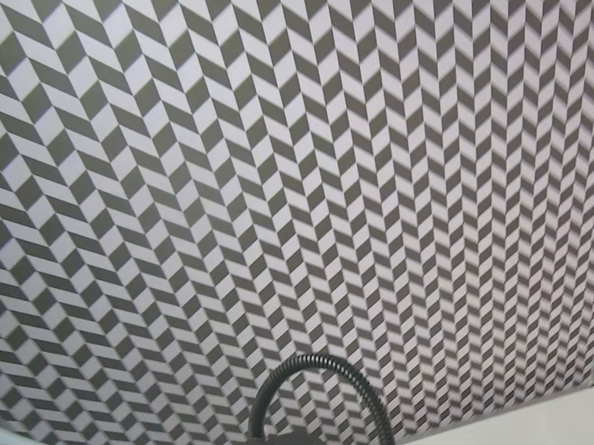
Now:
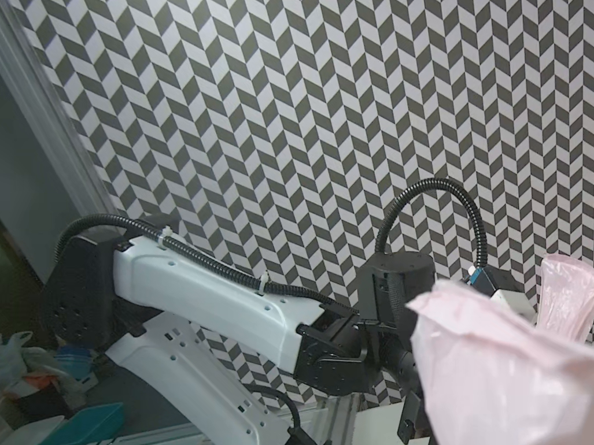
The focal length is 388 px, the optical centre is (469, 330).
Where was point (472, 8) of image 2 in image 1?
[394, 33]
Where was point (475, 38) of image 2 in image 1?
[398, 68]
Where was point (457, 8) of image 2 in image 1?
[374, 31]
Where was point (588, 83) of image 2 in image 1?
[524, 125]
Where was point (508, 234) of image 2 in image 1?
[437, 283]
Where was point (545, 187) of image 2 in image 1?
[477, 234]
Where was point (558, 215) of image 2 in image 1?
[491, 262]
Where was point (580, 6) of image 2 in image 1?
[516, 38]
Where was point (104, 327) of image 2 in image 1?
moved
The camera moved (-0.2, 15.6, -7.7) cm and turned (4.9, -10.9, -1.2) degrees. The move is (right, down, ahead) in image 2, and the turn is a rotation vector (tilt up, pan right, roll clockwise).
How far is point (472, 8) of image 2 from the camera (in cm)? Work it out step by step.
Match in image 1: (394, 33)
Lens distortion: small, but non-square pixels can throw off triangulation
Estimated depth: about 59.1 cm
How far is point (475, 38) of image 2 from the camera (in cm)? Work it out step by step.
Match in image 1: (398, 68)
Lens distortion: small, but non-square pixels can throw off triangulation
Estimated depth: about 60.8 cm
